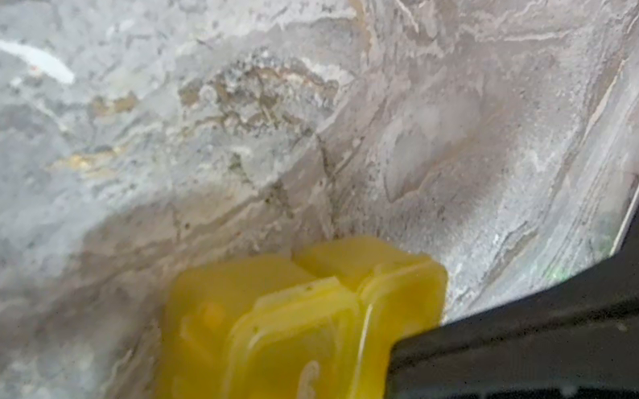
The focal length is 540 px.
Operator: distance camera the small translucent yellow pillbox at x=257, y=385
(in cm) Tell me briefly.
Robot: Roughly 9.3 cm from the viewpoint.
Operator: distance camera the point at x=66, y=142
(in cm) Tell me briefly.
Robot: Roughly 8.5 cm from the viewpoint.
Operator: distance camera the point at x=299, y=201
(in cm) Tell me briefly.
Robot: Roughly 12.3 cm from the viewpoint.
